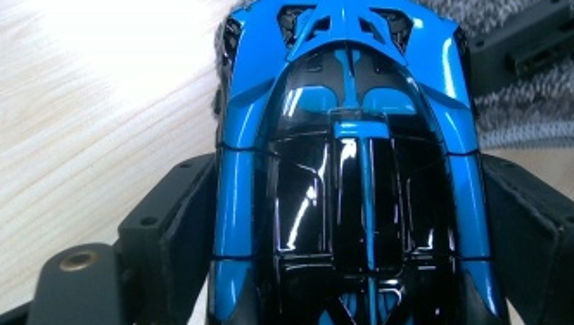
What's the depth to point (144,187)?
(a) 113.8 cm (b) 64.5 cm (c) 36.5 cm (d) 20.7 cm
(d)
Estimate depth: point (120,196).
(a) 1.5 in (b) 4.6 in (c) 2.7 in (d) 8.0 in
(d)
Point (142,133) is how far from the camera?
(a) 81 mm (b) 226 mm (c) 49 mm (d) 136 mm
(b)
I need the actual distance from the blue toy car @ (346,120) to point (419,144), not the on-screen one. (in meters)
0.017 m
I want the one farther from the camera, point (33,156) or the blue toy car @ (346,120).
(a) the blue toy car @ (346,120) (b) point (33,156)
(b)
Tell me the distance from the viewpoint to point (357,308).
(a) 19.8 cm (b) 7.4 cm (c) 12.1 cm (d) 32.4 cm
(b)
